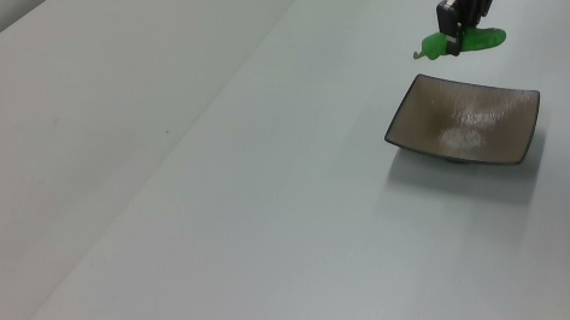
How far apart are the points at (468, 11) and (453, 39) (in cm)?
5.4
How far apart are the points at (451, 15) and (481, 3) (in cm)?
7.7
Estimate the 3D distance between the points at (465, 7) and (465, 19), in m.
0.019
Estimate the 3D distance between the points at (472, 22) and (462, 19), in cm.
4.8
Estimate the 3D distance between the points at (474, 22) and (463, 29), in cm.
4.0
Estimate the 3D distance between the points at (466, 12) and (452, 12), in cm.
4.3
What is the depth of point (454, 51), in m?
1.121
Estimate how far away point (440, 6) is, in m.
1.052
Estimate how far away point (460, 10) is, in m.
1.076
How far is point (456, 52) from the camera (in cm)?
112.6
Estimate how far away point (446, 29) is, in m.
1.089
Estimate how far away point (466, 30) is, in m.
1.140
